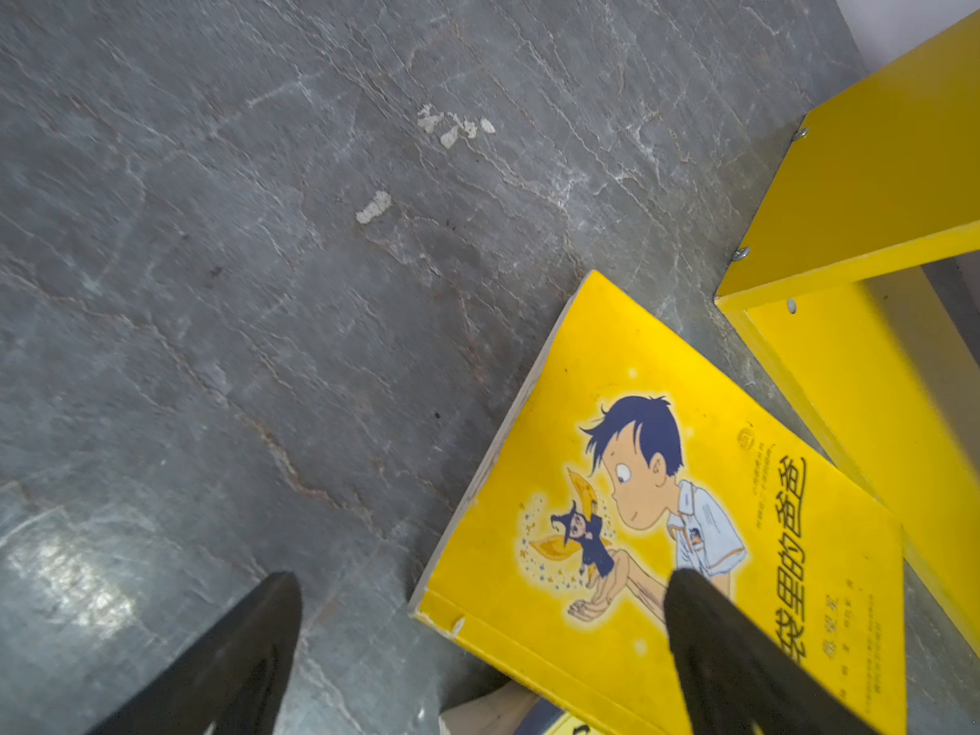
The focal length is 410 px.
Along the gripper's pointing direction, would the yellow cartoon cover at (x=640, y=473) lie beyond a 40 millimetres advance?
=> Yes.
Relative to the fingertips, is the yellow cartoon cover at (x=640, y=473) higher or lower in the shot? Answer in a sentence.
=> The yellow cartoon cover at (x=640, y=473) is higher in the shot.
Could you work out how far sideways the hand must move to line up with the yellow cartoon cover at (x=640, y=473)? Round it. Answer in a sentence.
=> The side-to-side move that centers the gripper on the yellow cartoon cover at (x=640, y=473) is 3 inches right.
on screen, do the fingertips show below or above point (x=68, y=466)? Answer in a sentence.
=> The fingertips appear below point (x=68, y=466) in the frame.
